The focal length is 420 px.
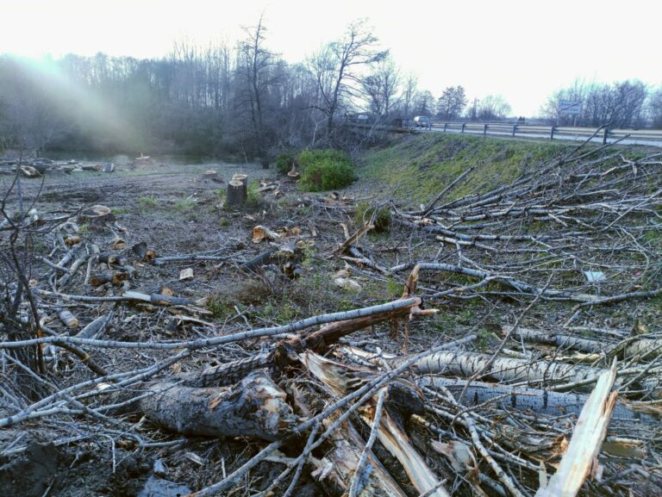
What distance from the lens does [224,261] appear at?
8.05 metres

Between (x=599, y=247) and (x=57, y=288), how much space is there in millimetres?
8527

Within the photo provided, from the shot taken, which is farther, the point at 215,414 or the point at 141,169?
the point at 141,169

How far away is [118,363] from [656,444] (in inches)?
165

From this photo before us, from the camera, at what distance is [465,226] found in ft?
28.4

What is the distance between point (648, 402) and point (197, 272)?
6.63 metres

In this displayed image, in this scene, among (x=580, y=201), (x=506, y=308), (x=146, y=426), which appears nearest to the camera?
(x=146, y=426)

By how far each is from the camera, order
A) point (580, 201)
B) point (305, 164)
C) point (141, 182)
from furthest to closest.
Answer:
point (305, 164)
point (141, 182)
point (580, 201)

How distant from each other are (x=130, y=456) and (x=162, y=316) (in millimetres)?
3325

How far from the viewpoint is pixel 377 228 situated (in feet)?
34.3

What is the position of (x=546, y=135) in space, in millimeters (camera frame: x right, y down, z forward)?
(8677, -4556, 16844)

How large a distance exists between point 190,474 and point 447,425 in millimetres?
1479

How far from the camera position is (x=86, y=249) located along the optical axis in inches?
317

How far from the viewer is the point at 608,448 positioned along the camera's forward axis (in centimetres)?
208

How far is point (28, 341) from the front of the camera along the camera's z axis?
2535 mm

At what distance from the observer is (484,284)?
6.24 m

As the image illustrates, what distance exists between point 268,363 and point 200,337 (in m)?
2.28

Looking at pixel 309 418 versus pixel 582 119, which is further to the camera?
pixel 582 119

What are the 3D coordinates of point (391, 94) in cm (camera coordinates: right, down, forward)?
(554, -1407, 3806)

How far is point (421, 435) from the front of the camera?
2.36 metres

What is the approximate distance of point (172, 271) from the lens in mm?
7566

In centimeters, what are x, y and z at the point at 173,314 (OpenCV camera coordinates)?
(-209, 88, 554)

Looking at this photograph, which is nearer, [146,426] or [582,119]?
[146,426]
